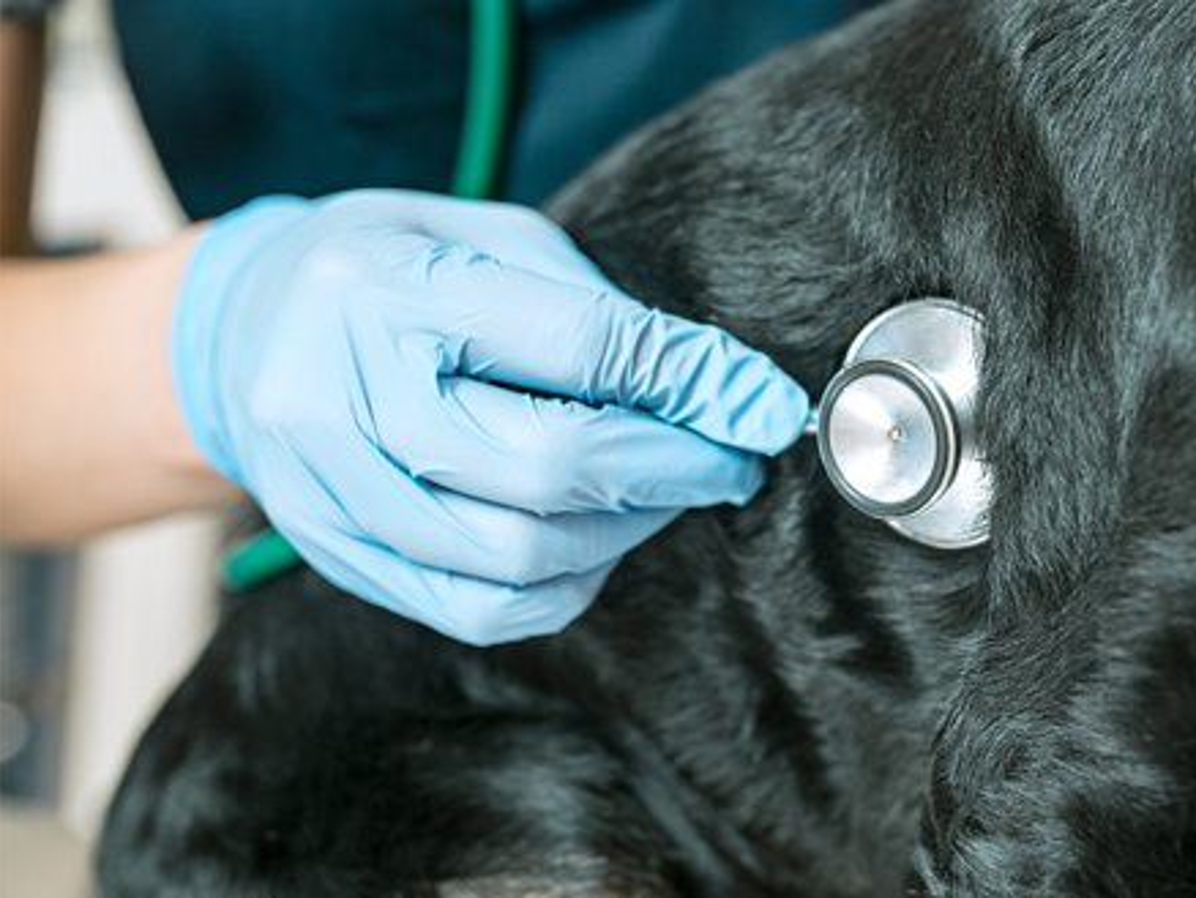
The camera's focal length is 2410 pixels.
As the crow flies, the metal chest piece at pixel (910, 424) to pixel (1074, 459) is 0.032 metres.
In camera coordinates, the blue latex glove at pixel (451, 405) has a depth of 0.496 metres.
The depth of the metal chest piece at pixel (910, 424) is 0.454 metres.
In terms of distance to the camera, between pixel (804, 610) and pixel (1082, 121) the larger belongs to pixel (804, 610).
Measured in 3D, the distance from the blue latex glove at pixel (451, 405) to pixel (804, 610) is 0.086 metres.
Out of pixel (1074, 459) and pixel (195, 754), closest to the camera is pixel (1074, 459).
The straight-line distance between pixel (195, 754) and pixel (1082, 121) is 0.282 metres.
